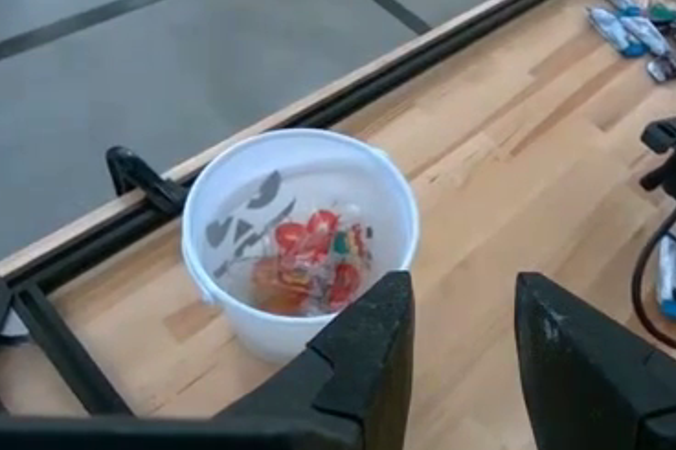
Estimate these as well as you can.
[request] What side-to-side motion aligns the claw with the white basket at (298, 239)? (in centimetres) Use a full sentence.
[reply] To line the gripper up with the white basket at (298, 239), it needs to move 9.7 cm left.
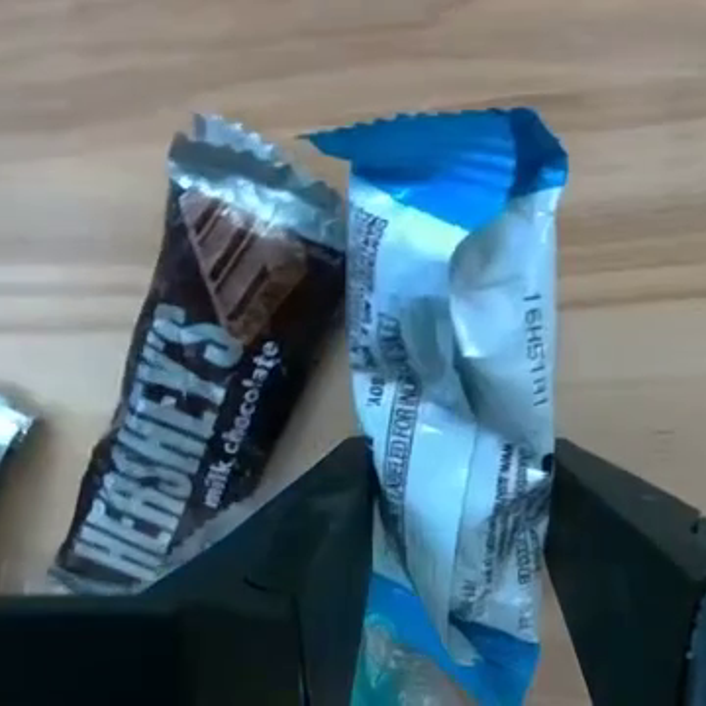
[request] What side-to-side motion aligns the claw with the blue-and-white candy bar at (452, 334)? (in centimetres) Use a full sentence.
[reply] To line the gripper up with the blue-and-white candy bar at (452, 334), it needs to move 0.4 cm left.
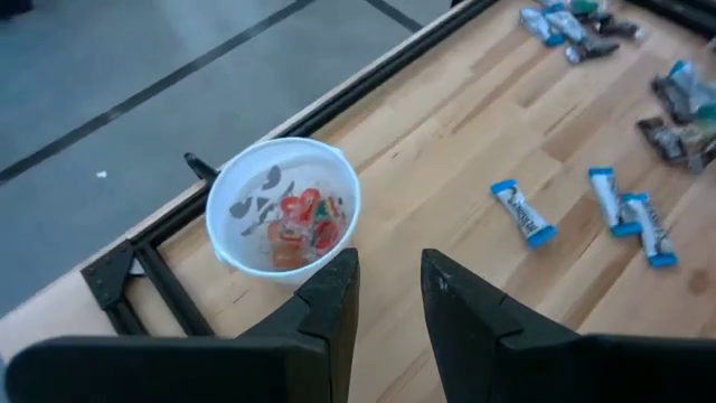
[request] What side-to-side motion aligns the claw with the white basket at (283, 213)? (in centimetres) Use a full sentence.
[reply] To line the gripper up with the white basket at (283, 213), it needs to move 10.0 cm left.
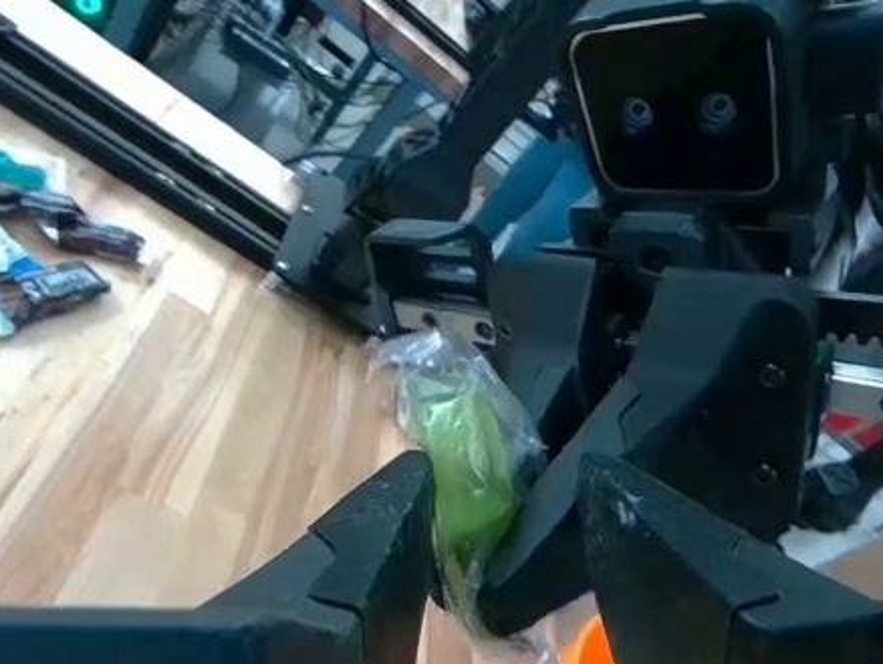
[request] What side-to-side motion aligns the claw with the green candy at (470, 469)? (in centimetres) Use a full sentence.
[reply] To line the gripper up with the green candy at (470, 469), it needs to move 0.7 cm left.
